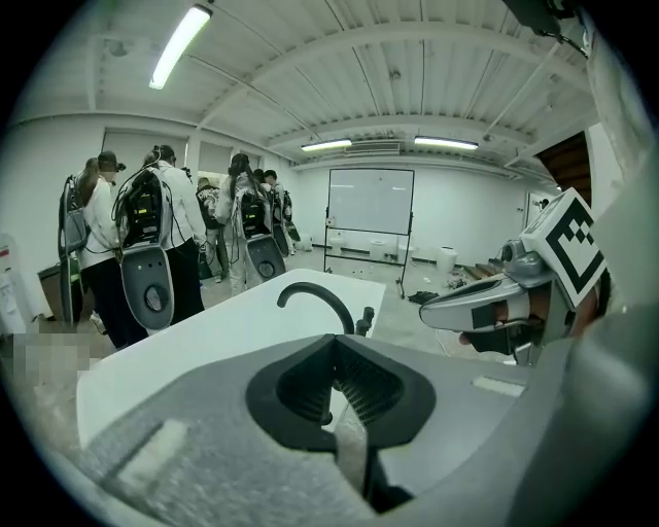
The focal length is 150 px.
the spout at (316,290)-to-pixel (358,119) depth gap = 1.85 metres
